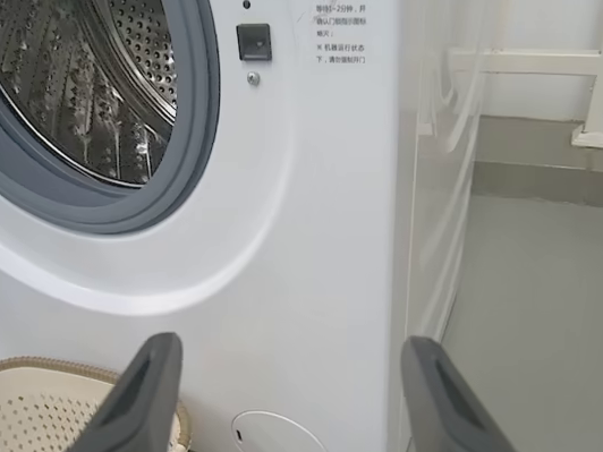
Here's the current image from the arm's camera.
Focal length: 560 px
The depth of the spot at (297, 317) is 41.8 cm.
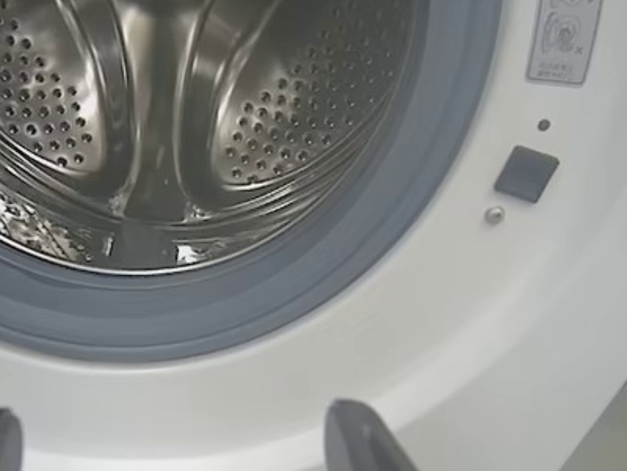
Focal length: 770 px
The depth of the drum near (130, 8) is 58.4 cm.
